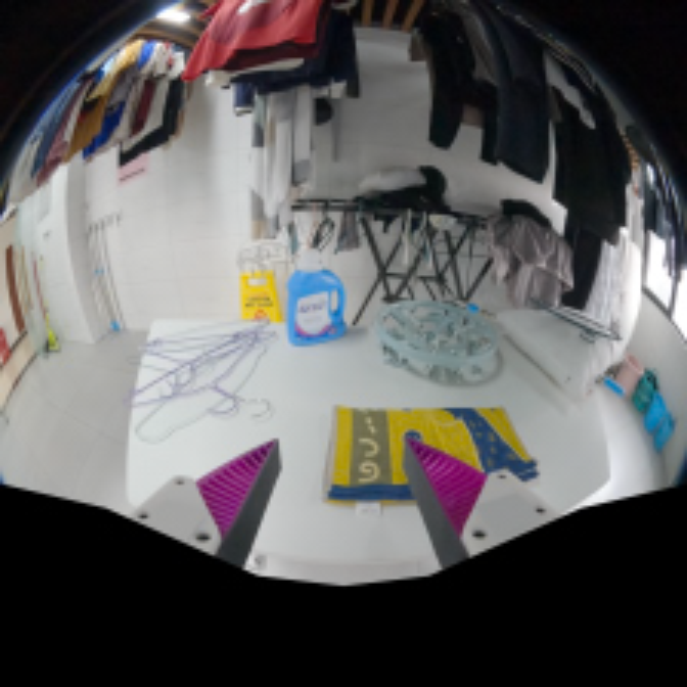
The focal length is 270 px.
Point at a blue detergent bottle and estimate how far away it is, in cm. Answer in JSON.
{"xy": [314, 289], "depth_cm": 61.0}
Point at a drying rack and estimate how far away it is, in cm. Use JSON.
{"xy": [446, 277], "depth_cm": 171.2}
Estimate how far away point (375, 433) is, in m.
0.425
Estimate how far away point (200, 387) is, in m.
0.509
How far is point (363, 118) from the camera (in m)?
1.162
